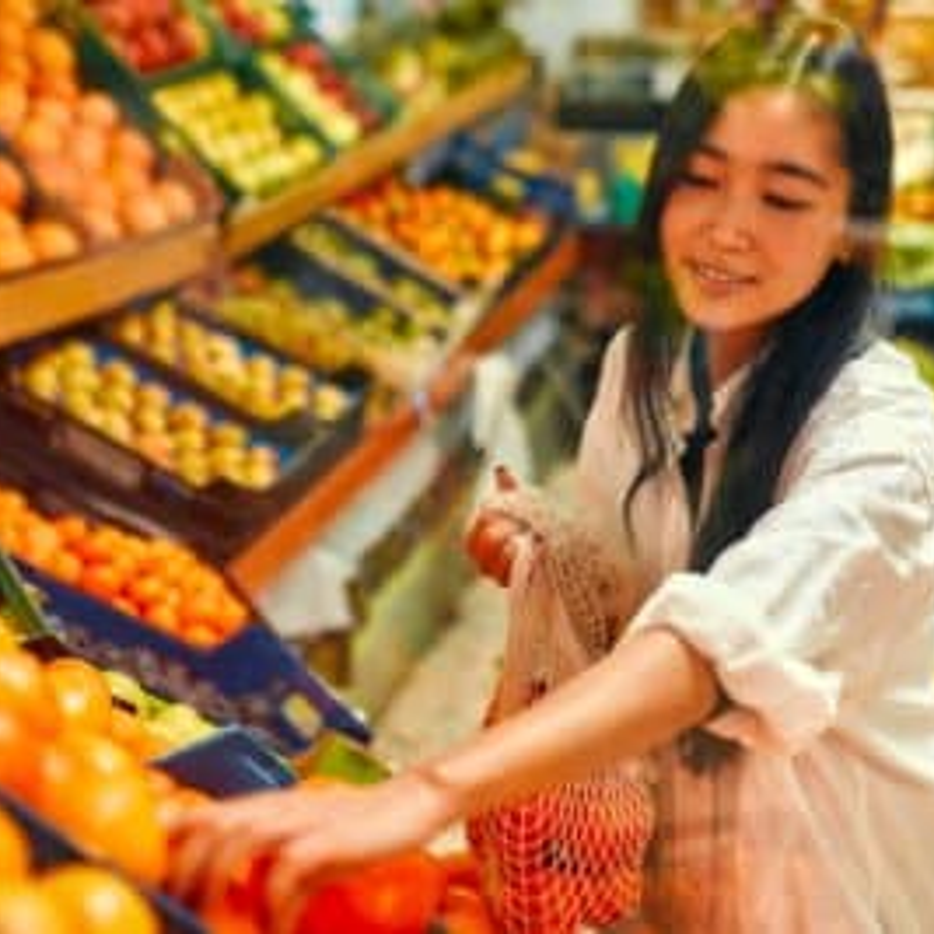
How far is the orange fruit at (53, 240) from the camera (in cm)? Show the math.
Endpoints: (29, 240), (80, 240)
Actual size ≈ 8.9 cm
Apparent size = 80 - 29 = 51 px
Focal length ≈ 1840 px
Depth = focal length × actual size / apparent size = 1840 × 8.9 / 51 = 321.1 cm
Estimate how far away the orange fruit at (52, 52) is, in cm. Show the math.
Endpoints: (29, 52), (74, 52)
Actual size ≈ 9.0 cm
Apparent size = 74 - 29 = 45 px
Depth = focal length × actual size / apparent size = 1840 × 9.0 / 45 = 368.0 cm
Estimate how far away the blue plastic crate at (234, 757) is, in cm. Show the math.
Endpoints: (156, 762), (295, 779)
Actual size ≈ 10.7 cm
Apparent size = √((295 - 156)² + (779 - 762)²) = 140 px
Depth = focal length × actual size / apparent size = 1840 × 10.7 / 140 = 140.6 cm
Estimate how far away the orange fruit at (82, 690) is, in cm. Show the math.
Endpoints: (66, 657), (101, 732)
Actual size ≈ 6.6 cm
Apparent size = √((101 - 66)² + (732 - 657)²) = 83 px
Depth = focal length × actual size / apparent size = 1840 × 6.6 / 83 = 146.3 cm
